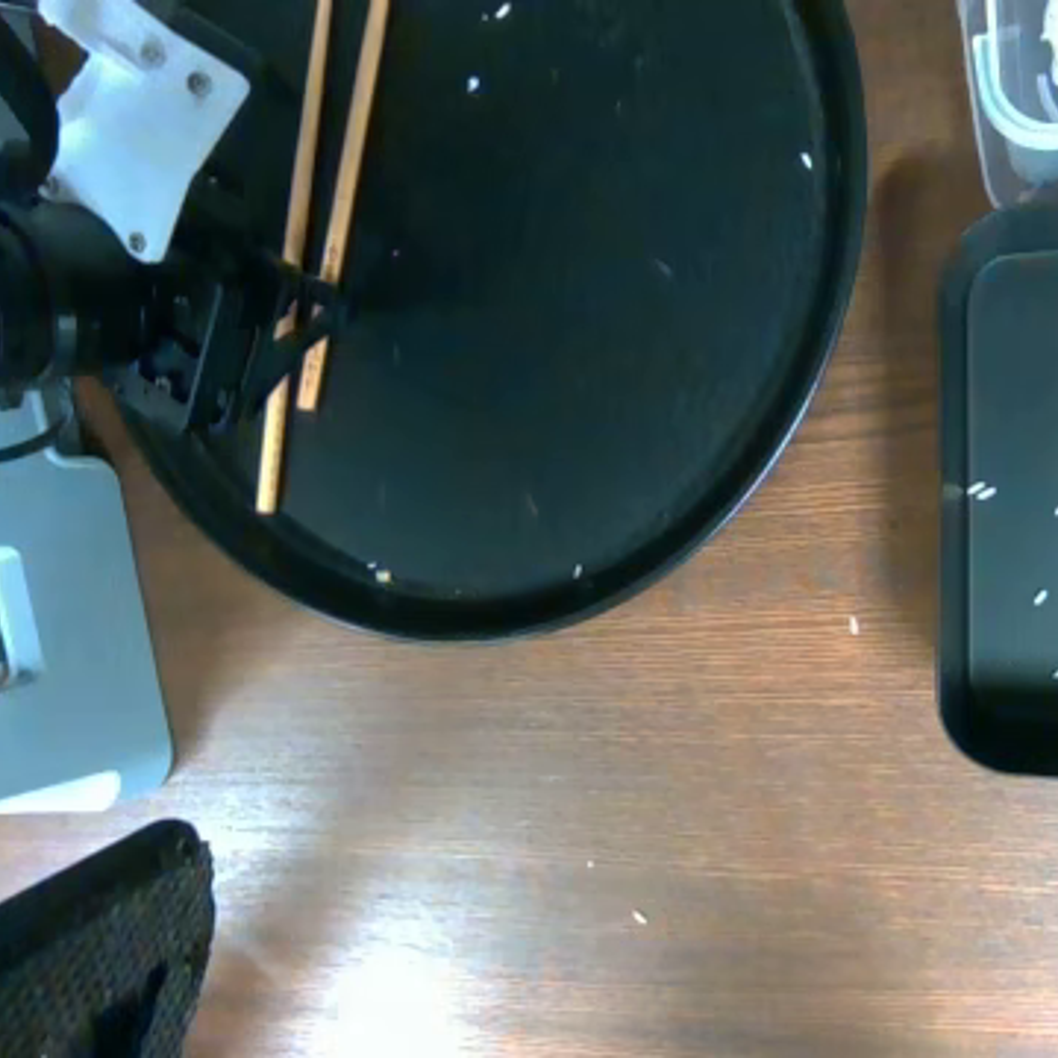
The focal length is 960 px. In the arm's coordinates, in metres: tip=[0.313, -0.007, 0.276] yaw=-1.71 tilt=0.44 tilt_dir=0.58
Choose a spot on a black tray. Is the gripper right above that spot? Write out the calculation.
Black tray: pixel (612, 218)
Going straight down, the gripper lands at: (885, 546)
Gap right in the picture ≈ -0.109 m
Gap up in the picture ≈ 0.129 m
Picture right, in the arm's axes = (cos(yaw), sin(yaw)) = (cos(-1.71), sin(-1.71)) = (-0.139, -0.990)
Picture up, in the arm's axes = (-sin(yaw), cos(yaw)) = (0.990, -0.139)
Move = gap right × picture right + gap up × picture up = -0.109 × (-0.139, -0.990) + 0.129 × (0.990, -0.139) = (0.143, 0.090) m
New position = tip + move = (0.313, -0.007) + (0.143, 0.090) = (0.456, 0.083) m
Length of the move = √(0.143² + 0.090²) = 0.169 m
Lined up (within 0.02 m)? 0.169 ≥ 0.02, so no
